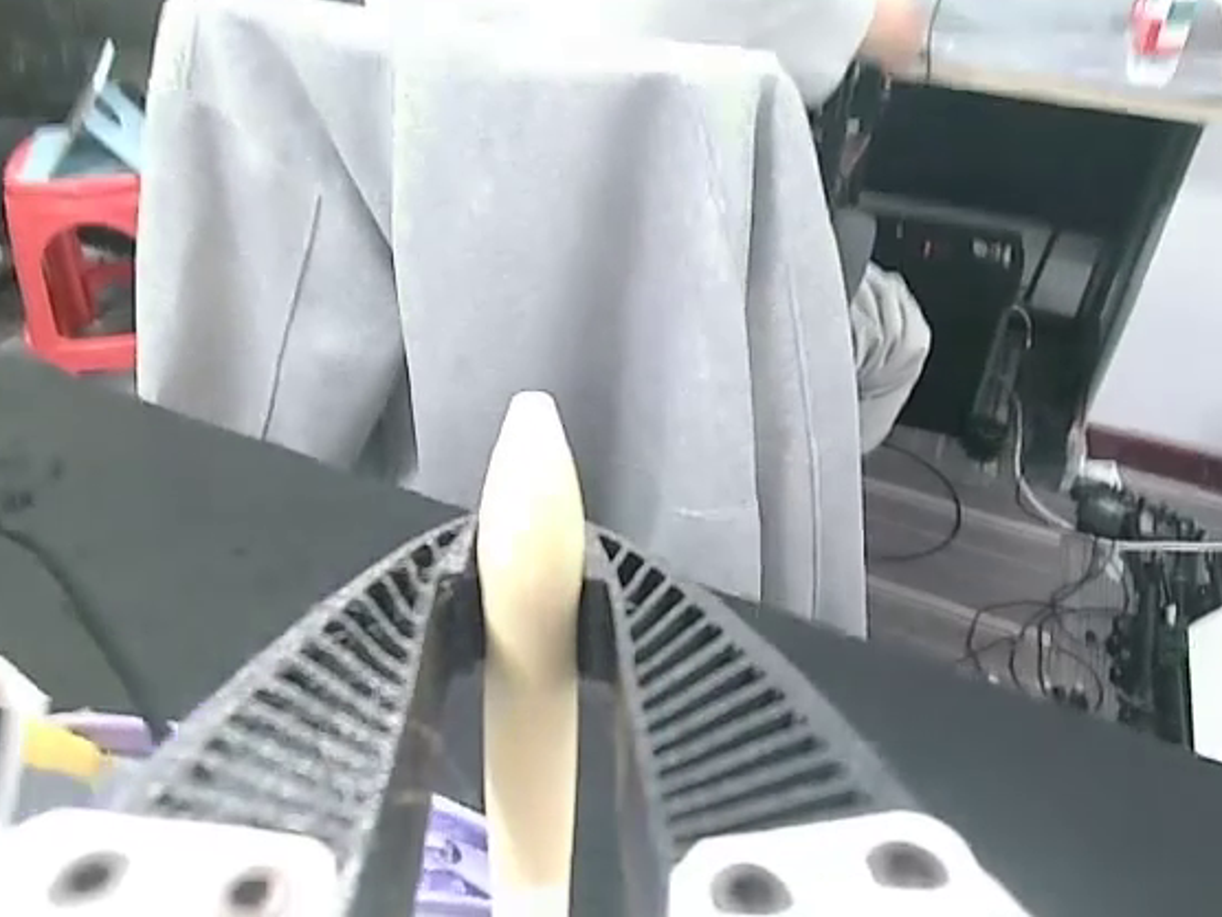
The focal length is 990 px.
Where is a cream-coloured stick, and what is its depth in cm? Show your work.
Pixel: (530, 500)
Endpoints: (486, 654), (576, 654)
Size in the image = 576 - 486 = 90 px
Actual size ≈ 1.2 cm
Depth = focal length · actual size / size in the image = 990 · 1.2 / 90 = 13.2 cm
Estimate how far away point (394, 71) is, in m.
0.664
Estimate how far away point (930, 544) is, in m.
1.509
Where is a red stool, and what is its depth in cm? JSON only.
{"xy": [71, 236], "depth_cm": 168.8}
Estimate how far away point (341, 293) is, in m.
0.810
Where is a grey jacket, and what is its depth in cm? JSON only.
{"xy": [515, 258], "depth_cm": 70.1}
